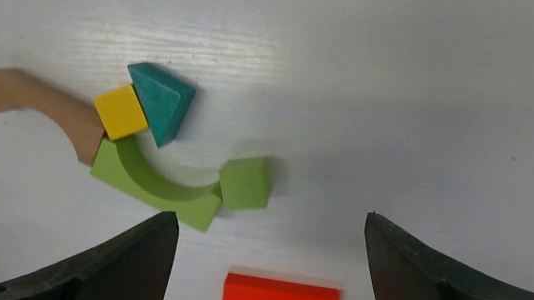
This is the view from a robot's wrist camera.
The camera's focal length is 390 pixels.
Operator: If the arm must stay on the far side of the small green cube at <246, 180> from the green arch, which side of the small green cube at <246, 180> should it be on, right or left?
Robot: Right.
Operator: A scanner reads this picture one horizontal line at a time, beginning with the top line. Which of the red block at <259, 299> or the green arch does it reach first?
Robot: The green arch.
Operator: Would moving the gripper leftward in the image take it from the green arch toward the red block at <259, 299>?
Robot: No.
